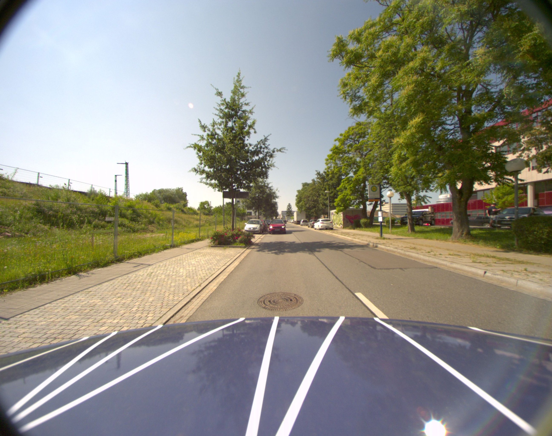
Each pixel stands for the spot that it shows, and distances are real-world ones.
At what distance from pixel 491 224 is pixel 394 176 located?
817cm

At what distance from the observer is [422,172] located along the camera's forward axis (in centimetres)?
1235

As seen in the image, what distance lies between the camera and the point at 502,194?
75.0ft

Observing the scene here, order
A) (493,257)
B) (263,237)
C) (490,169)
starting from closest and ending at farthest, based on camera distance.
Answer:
(493,257) < (490,169) < (263,237)

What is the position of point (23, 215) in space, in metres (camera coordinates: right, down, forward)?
(-16.68, -0.31, 12.74)

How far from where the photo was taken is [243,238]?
1117cm

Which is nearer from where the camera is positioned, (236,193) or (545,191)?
(236,193)

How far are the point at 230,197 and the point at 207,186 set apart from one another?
165 cm

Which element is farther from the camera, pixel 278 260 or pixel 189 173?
pixel 189 173

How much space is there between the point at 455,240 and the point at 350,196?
13935mm

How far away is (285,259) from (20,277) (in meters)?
7.20

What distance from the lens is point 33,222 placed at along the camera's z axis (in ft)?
39.4

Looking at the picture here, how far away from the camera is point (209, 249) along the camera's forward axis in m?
10.6

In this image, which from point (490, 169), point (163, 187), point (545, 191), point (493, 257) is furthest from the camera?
point (163, 187)

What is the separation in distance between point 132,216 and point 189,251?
659 inches

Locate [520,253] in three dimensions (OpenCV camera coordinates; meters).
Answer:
(9.20, 1.24, 7.33)

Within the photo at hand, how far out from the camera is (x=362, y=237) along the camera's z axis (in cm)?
1449

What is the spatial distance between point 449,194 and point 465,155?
1.69m

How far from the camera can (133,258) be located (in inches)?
298

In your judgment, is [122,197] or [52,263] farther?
[122,197]

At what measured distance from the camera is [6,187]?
18062 mm

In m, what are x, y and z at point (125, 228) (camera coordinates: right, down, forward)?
(-14.75, 0.77, 18.91)

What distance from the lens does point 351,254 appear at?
340 inches
